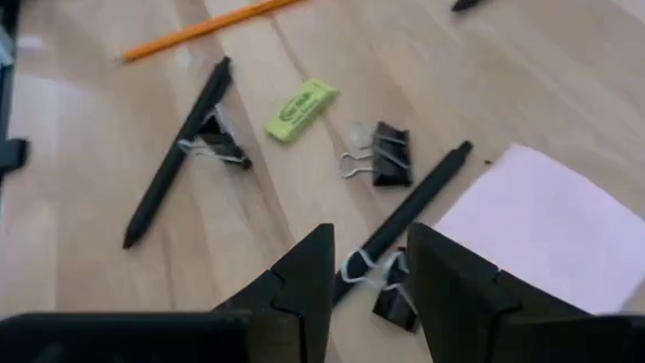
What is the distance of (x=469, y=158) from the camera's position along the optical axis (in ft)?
0.632

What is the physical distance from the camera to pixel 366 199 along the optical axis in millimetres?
196

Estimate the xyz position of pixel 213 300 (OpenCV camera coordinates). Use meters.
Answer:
(-0.056, 0.061, 0.191)

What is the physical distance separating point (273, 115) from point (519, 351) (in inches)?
8.13

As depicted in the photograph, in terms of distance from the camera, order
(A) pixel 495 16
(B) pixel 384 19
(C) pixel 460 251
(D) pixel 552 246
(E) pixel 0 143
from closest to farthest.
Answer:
(C) pixel 460 251 < (D) pixel 552 246 < (A) pixel 495 16 < (B) pixel 384 19 < (E) pixel 0 143

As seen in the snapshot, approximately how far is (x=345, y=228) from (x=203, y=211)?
0.281 ft

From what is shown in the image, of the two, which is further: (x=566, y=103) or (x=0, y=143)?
(x=0, y=143)

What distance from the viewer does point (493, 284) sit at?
66 mm

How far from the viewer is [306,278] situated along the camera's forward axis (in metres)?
0.070

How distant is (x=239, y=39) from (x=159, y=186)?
13.1 cm

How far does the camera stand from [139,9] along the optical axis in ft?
1.088

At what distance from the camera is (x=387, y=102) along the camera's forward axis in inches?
8.73

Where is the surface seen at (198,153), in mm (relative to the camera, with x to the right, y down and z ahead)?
(-79, -18, 238)

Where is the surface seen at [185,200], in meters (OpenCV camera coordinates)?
(-0.083, 0.011, 0.224)

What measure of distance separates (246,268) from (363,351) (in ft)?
0.237

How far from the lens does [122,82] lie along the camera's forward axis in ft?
0.950

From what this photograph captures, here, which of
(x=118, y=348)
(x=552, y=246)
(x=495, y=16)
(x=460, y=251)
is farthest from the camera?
(x=495, y=16)

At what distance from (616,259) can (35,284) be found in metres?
0.305

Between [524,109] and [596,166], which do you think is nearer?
[596,166]

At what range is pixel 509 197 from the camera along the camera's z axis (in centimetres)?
17.5

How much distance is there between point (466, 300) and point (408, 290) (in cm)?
10.4

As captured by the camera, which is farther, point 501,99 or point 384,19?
point 384,19

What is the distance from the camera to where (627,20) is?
20.7 centimetres
